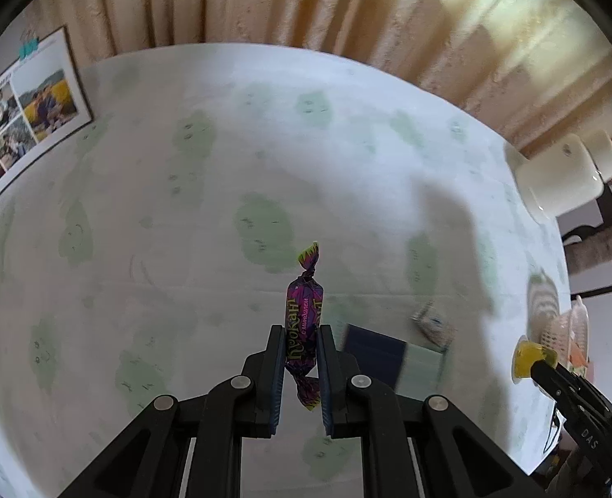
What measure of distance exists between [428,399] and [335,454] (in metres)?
0.162

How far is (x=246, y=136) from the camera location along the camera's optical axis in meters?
0.229

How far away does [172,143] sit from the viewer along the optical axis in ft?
0.687

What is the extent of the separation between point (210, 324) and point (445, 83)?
3.427 ft

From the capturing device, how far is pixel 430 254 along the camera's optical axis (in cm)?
24.1

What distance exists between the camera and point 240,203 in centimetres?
20.8

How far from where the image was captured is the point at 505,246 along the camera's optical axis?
0.285m

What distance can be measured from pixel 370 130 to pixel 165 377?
320 mm

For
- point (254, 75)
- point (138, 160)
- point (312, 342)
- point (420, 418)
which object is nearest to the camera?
point (420, 418)

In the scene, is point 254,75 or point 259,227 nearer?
point 259,227

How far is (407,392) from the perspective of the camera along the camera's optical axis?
0.177 m

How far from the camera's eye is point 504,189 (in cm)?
32.7

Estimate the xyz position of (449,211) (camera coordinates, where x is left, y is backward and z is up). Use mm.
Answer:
(-171, -267, 48)

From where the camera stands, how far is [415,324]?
0.214 m

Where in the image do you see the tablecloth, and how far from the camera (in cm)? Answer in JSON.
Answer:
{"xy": [180, 235], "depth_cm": 18.8}

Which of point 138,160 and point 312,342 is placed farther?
point 138,160

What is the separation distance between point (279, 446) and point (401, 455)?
0.162m

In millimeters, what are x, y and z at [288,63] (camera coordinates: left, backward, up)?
(20, -253, 230)
